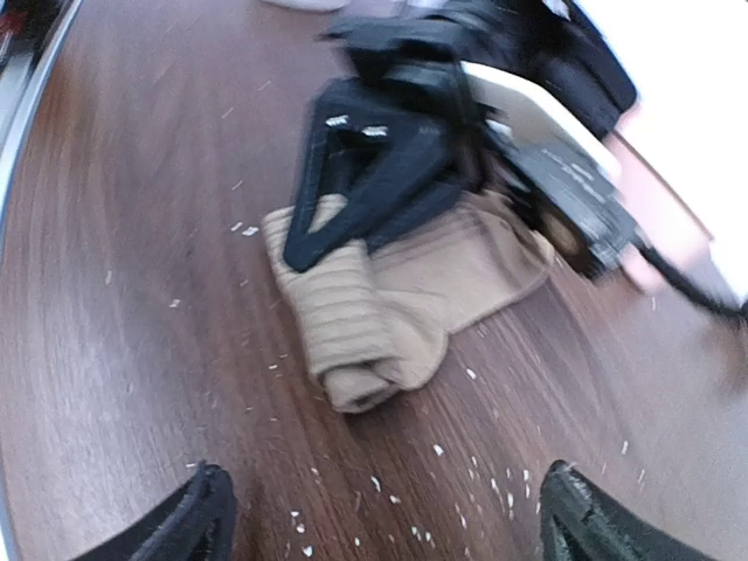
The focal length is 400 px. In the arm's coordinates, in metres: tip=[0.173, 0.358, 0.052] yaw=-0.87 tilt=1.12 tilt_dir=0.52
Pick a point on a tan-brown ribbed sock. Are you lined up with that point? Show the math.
Tan-brown ribbed sock: at (378, 316)
Spot straight below the gripper: (343, 505)
Error right in the image: about 0.002 m
Error up in the image: about 0.063 m
Image right, in the arm's axes = (cos(yaw), sin(yaw)) = (cos(-0.87), sin(-0.87)) = (0.645, -0.764)
Image up, in the arm's axes = (-sin(yaw), cos(yaw)) = (0.764, 0.645)
Move = error right * image right + error up * image up = 0.002 * (0.645, -0.764) + 0.063 * (0.764, 0.645) = (0.049, 0.039) m
New position = tip + move = (0.173, 0.358) + (0.049, 0.039) = (0.222, 0.397) m
Distance to move = sqrt(0.049^2 + 0.039^2) = 0.063 m
Lined up (within 0.02 m)? 0.063 >= 0.02, so no
